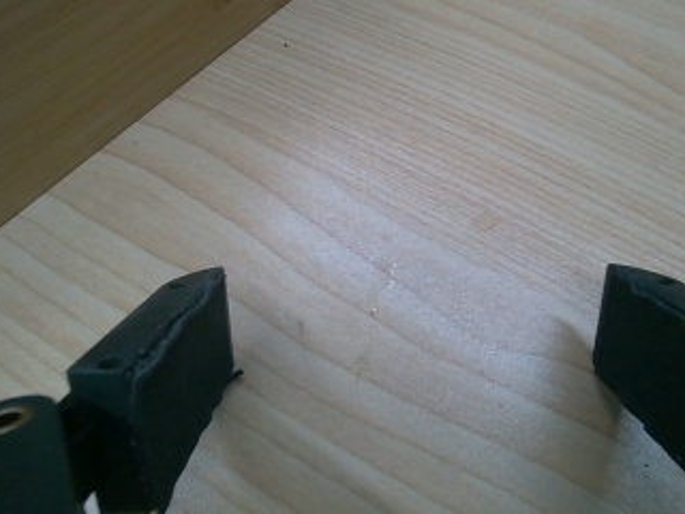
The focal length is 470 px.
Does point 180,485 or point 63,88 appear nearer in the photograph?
point 180,485

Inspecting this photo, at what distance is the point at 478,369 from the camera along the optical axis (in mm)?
99

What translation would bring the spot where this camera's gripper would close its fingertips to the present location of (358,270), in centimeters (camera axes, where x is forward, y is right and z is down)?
(0.1, -1.2, -0.3)

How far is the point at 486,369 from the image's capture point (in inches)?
3.89

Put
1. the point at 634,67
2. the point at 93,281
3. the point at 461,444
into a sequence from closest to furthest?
the point at 461,444 < the point at 93,281 < the point at 634,67

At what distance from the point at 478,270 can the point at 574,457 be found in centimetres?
4.4

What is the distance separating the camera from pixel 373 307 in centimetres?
10.7

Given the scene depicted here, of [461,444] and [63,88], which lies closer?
[461,444]

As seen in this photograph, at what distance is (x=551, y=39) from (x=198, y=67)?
115 mm

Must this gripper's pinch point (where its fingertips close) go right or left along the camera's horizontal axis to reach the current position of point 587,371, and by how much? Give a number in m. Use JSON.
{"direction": "right", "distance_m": 0.037}

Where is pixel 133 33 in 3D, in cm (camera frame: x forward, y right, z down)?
(12.6, -5.5, -5.9)

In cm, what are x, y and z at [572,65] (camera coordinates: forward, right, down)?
(14.3, 7.3, -6.1)

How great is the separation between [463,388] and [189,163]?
93 mm

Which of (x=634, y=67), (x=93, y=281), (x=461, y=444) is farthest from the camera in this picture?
(x=634, y=67)

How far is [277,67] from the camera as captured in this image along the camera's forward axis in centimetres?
14.9

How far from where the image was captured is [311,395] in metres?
0.099

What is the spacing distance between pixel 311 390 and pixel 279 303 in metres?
0.022

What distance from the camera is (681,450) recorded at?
6.5 cm

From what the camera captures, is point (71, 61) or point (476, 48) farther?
point (476, 48)

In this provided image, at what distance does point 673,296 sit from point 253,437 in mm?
80

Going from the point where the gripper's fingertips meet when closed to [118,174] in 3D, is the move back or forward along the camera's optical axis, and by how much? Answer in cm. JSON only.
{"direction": "forward", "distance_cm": 1.9}

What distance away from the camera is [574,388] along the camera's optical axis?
0.313ft

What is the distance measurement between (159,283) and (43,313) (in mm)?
27

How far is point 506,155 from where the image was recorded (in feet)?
0.416

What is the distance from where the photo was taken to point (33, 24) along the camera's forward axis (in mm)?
107

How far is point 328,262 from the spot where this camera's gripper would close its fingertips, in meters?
0.020

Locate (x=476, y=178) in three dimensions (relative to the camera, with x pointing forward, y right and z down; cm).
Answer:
(12.3, 3.6, -2.1)
